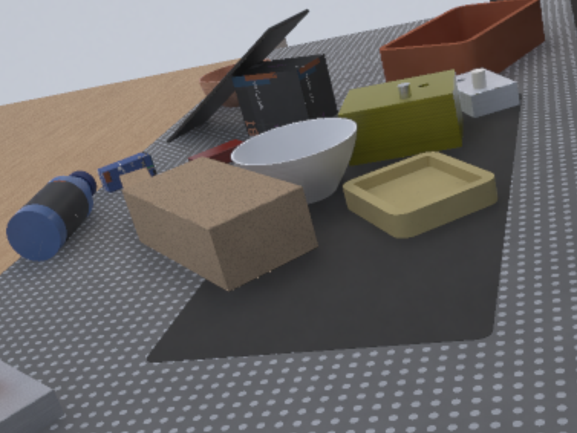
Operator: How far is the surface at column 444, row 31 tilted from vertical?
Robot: 0°.
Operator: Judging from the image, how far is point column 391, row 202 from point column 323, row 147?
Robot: 134 mm.
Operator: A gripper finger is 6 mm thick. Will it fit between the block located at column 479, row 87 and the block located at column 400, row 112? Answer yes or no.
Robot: Yes.
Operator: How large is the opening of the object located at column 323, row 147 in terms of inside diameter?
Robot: 105 mm.
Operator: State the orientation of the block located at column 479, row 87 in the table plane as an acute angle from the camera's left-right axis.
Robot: 79°.
